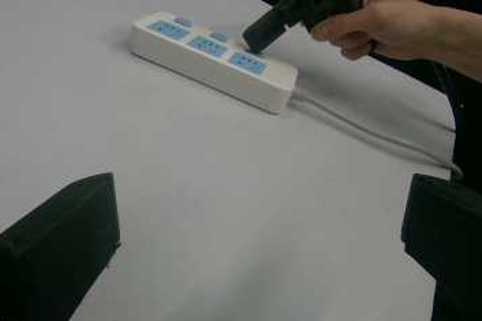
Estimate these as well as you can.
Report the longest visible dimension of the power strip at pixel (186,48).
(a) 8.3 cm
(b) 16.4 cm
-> b
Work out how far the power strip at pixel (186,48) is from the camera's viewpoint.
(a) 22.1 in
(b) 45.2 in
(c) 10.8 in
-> c
